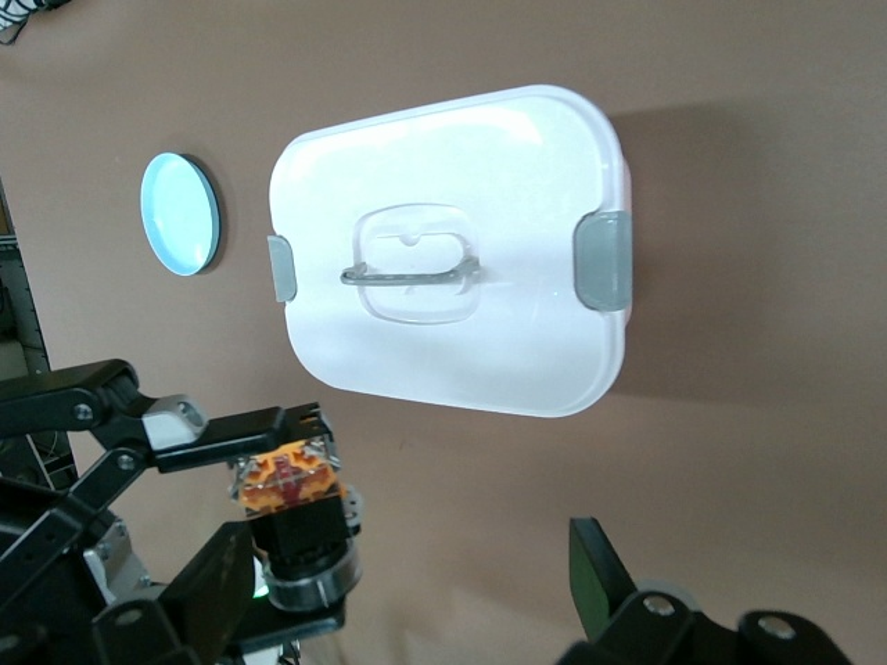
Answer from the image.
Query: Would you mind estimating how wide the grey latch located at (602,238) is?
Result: 37 mm, roughly.
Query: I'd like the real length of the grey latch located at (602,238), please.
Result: Probably 64 mm.
